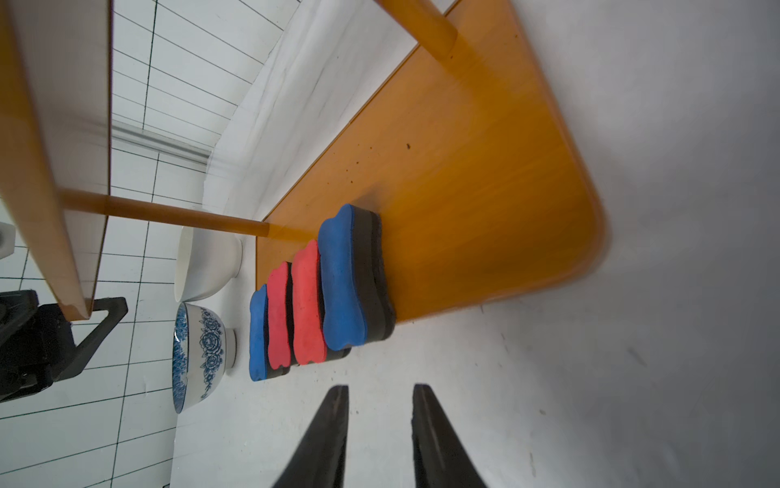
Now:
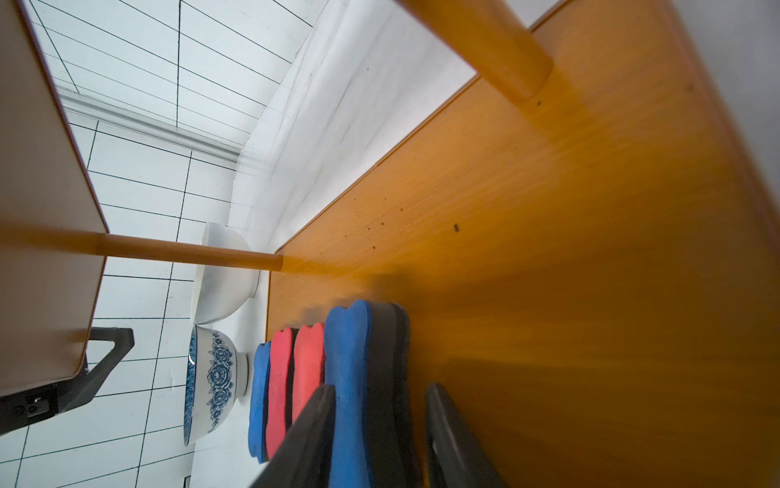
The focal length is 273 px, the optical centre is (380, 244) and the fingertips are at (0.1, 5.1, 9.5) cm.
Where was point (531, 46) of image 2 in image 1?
[446, 24]
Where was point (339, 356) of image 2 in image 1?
[331, 249]
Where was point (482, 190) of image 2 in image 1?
[423, 119]
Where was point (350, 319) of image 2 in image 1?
[338, 220]
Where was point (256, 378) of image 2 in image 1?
[254, 317]
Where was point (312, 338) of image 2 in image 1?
[307, 253]
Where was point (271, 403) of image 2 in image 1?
[272, 325]
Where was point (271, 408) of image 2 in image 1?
[272, 329]
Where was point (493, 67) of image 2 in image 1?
[426, 39]
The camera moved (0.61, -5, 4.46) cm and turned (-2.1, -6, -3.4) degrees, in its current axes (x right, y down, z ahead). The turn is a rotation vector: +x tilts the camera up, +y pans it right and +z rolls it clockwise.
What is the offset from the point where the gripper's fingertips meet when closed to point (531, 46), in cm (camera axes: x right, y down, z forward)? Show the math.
Same point in image 1: (446, 24)
Lens distortion: small, but non-square pixels can throw off triangulation
Depth ~ 7.9 cm
Right of the camera ~ 4.4 cm
Down from the camera ~ -5.3 cm
Offset = (right, down, depth) - fingertips = (4.4, -5.3, 7.9) - (0.1, 5.1, 9.5) = (4.3, -10.4, -1.6) cm
Between the fingers? no
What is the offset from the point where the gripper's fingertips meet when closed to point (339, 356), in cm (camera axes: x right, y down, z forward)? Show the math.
Same point in image 1: (331, 249)
Lens distortion: small
Without the rotation = (331, 249) rotated by (2.1, 6, 3.4) degrees = (360, 237)
Shift in y = 237 - 356 = -119 px
Pixels from centre = 237 - 244 = -7 px
Depth = (focal length * move down - pixels from centre * move ahead) / shift = (273 * (-5) - (-7) * 4.46) / (-119) = (-1365 - (-31.22)) / (-119) = -1333.78 / (-119) = 11.2 cm
Right of the camera ~ -1.7 cm
Down from the camera ~ 4.3 cm
Offset = (right, down, depth) - fingertips = (-1.7, 4.3, 11.2) - (0.1, 5.1, 9.5) = (-1.8, -0.8, 1.7) cm
Between the fingers? no
